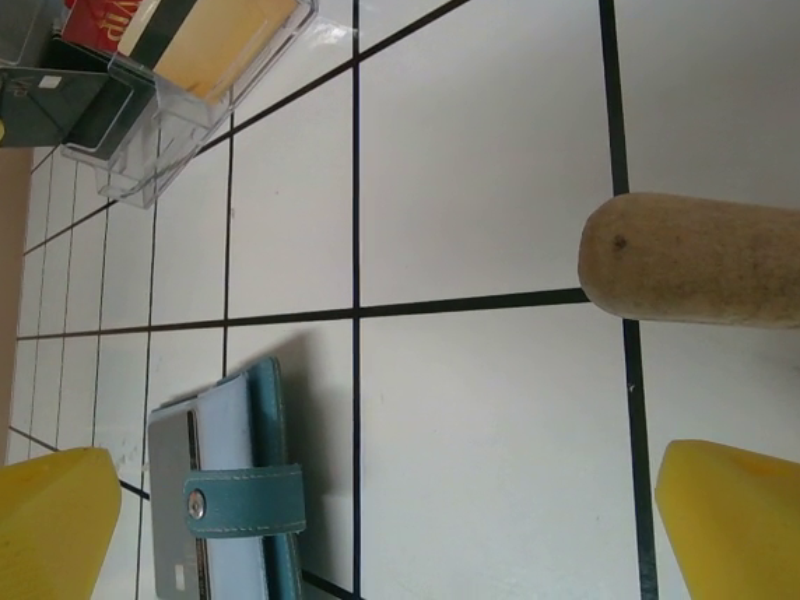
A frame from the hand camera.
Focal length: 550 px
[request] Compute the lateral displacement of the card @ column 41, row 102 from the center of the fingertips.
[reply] Around 18.6 centimetres left.
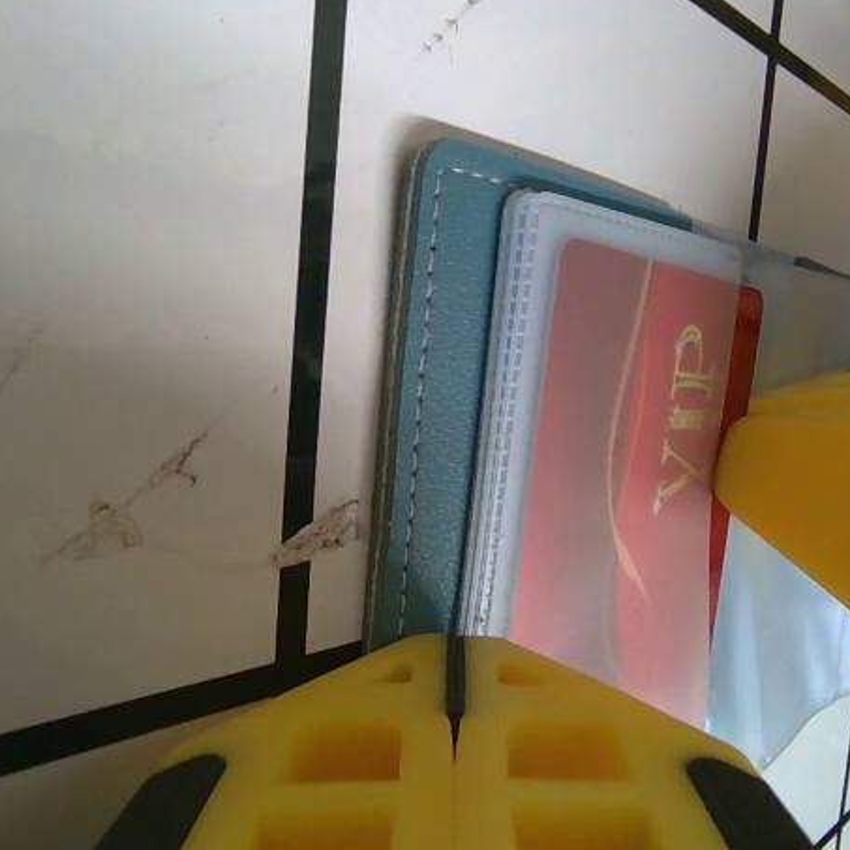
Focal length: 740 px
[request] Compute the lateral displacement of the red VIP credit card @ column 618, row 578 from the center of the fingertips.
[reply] Around 2.4 centimetres right.
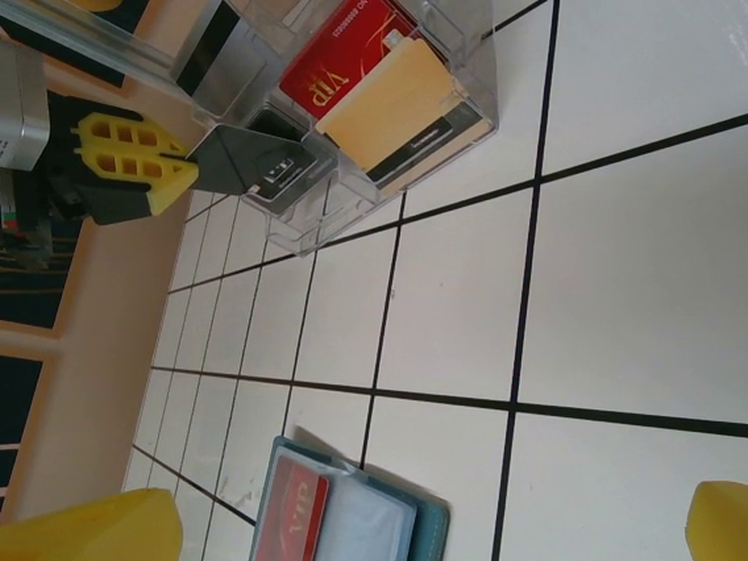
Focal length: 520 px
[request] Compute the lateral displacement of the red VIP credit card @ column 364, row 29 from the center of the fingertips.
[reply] Around 3.1 centimetres left.
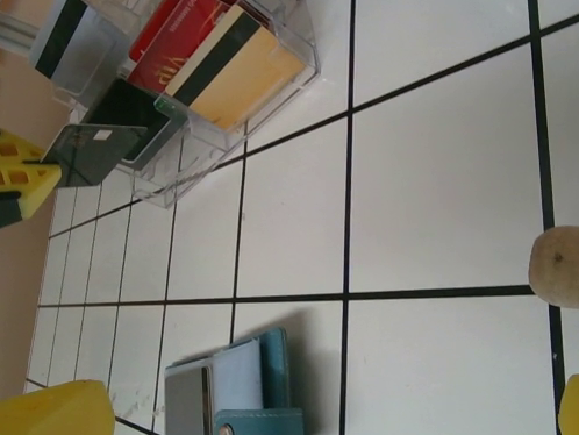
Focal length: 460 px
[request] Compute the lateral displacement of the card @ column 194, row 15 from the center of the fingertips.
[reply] Around 7.7 centimetres left.
